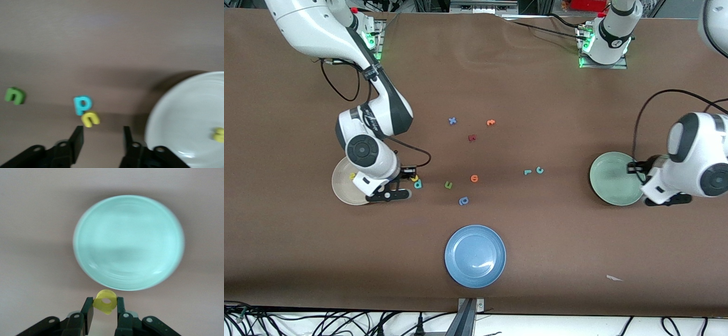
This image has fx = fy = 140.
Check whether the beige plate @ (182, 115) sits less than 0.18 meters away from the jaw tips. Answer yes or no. yes
